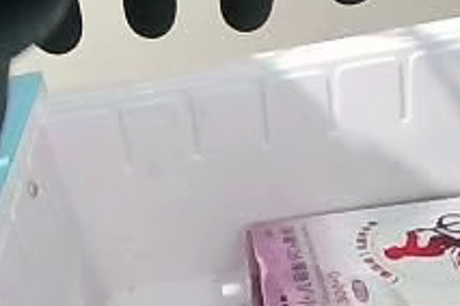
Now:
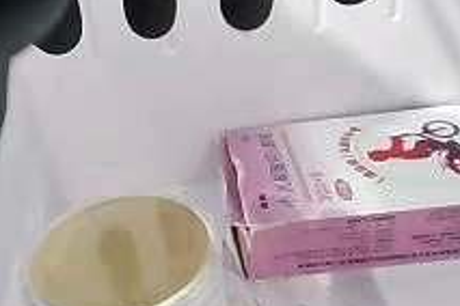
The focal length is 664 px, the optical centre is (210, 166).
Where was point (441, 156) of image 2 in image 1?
[454, 253]
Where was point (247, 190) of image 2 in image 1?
[269, 291]
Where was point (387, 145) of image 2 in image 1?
[403, 241]
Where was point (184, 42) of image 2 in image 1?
[208, 145]
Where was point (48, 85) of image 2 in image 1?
[84, 185]
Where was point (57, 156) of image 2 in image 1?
[95, 251]
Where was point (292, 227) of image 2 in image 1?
out of view
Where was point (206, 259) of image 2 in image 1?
out of view
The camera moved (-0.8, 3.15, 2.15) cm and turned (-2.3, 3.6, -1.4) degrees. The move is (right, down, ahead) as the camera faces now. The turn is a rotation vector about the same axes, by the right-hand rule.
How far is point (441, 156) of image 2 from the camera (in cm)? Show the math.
Same point in image 1: (454, 253)
Lens distortion: small
With the camera's turn undone = (454, 253) rotated by (2.3, -3.6, 1.4) degrees = (405, 230)
Parallax in y = 230 - 156 = 74 px
Pixels from centre = 230 - 166 = 64 px
Depth = (focal length * move down - pixels from centre * move ahead) / parallax = (664 * 3.15 - 64 * 2.15) / 74 = (2091.6 - 137.6) / 74 = 1954 / 74 = 26.4 cm
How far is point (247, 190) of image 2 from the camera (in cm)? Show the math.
Same point in image 1: (269, 291)
Lens distortion: small
With the camera's turn undone = (269, 291) rotated by (2.3, -3.6, 1.4) degrees = (224, 264)
Parallax in y = 264 - 190 = 74 px
Pixels from centre = 264 - 166 = 98 px
Depth = (focal length * move down - pixels from centre * move ahead) / parallax = (664 * 3.15 - 98 * 2.15) / 74 = (2091.6 - 210.7) / 74 = 1880.9 / 74 = 25.4 cm
